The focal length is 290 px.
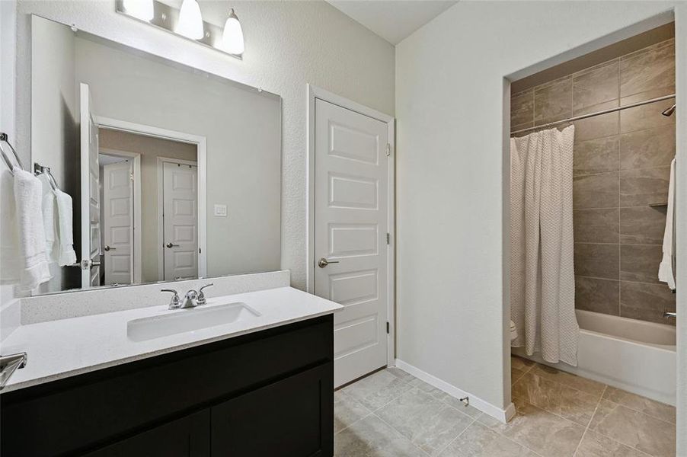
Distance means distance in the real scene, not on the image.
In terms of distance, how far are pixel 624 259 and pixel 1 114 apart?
13.0ft

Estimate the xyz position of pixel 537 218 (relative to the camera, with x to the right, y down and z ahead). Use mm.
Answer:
(1703, -84, 2557)

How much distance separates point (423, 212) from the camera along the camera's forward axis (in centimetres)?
229

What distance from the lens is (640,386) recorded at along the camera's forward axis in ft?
6.59

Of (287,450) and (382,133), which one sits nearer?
(287,450)

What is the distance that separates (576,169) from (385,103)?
197cm

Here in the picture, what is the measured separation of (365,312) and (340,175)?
1.09 meters

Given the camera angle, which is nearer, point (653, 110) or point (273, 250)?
point (273, 250)

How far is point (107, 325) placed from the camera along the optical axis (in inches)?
44.0

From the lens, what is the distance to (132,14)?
1.34m

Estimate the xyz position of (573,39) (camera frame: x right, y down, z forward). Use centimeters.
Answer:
(120, -99, 153)

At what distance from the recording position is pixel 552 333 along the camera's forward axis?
7.88ft

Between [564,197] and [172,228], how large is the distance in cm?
287

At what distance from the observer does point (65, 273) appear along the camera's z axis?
1.20 m

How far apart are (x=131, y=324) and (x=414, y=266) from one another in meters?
1.87

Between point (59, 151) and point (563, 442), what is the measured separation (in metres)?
2.84

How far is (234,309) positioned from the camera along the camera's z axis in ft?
4.78

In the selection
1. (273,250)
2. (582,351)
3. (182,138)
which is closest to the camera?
(182,138)

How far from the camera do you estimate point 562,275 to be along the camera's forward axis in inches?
94.0

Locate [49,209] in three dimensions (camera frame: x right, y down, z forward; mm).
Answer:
(-1068, -68, 1059)

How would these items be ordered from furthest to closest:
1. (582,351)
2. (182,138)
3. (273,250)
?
(582,351), (273,250), (182,138)

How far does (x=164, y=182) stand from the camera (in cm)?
146

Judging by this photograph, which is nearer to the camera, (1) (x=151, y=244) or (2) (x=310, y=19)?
(1) (x=151, y=244)
